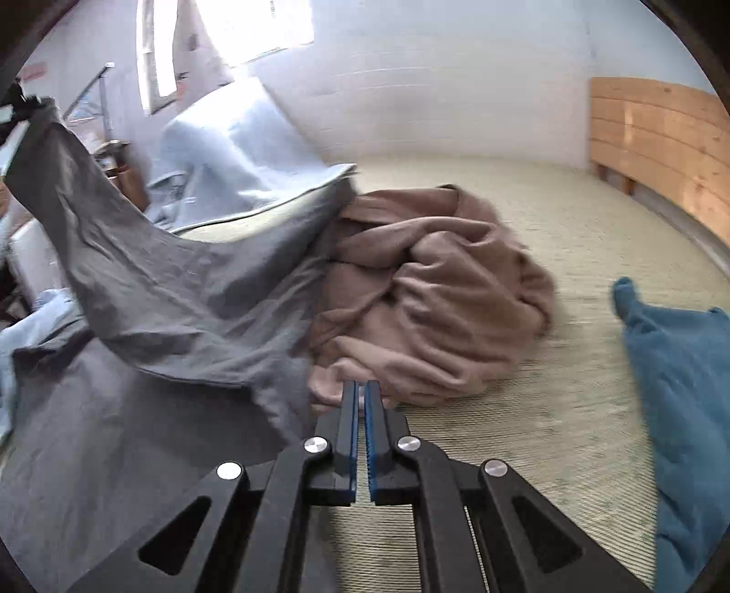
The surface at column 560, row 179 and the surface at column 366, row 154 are 710 mm apart.
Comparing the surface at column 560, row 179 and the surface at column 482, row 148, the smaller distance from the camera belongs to the surface at column 560, row 179.
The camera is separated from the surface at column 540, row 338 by 181 mm.
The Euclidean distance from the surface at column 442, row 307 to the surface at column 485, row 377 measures 45 mm.
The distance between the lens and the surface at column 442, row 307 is 150 mm.
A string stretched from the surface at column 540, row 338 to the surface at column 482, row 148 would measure 1006 mm.
